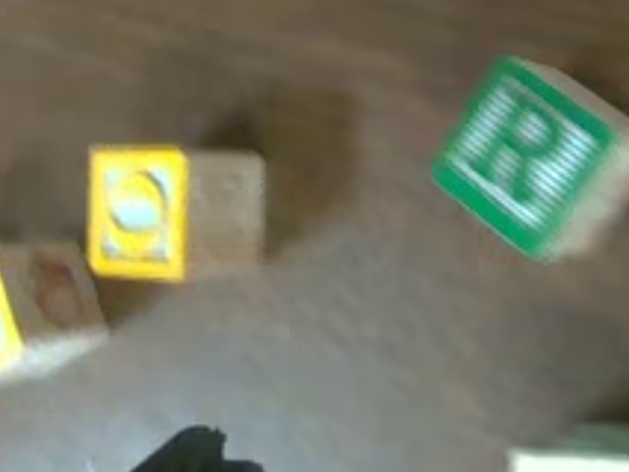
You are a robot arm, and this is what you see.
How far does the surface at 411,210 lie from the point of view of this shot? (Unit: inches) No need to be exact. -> Approximately 9 in.
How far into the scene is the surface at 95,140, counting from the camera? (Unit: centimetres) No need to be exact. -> Roughly 30 cm.
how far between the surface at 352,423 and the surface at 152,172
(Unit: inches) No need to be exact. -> 3 in
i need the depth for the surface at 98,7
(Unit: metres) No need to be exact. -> About 0.29 m from the camera.
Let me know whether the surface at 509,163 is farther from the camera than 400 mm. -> no
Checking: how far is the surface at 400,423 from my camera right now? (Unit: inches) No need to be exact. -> It's roughly 9 in from the lens.
